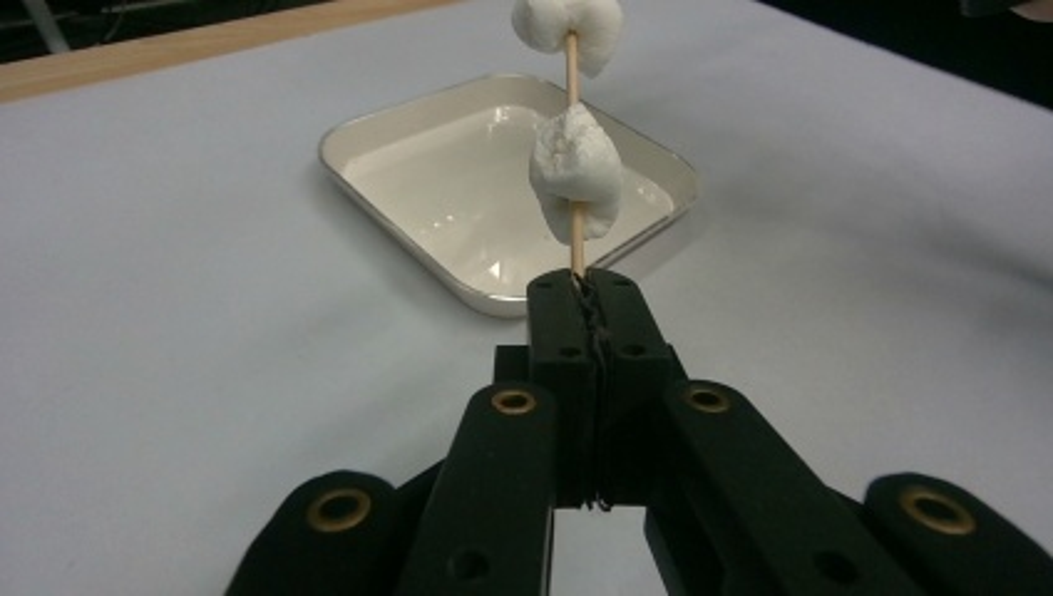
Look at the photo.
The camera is 6.7 inches above the tabletop.
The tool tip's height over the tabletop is 3.5 inches.
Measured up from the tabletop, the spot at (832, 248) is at 0.0 inches.
